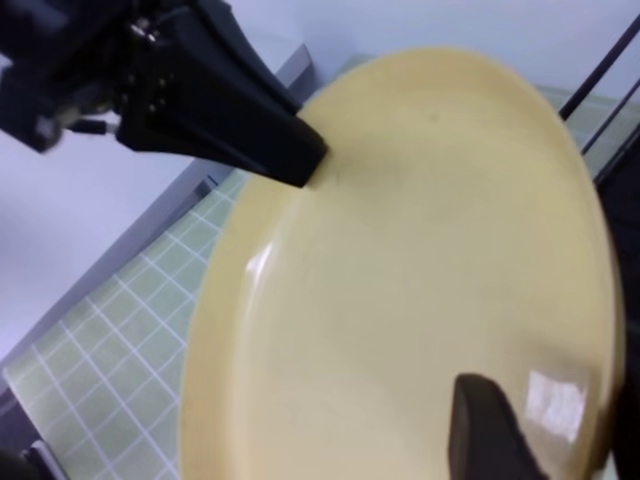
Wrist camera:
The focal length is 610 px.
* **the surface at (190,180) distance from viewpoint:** 0.751 metres
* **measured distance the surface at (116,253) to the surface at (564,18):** 0.535 metres
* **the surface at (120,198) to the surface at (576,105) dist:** 0.535 metres
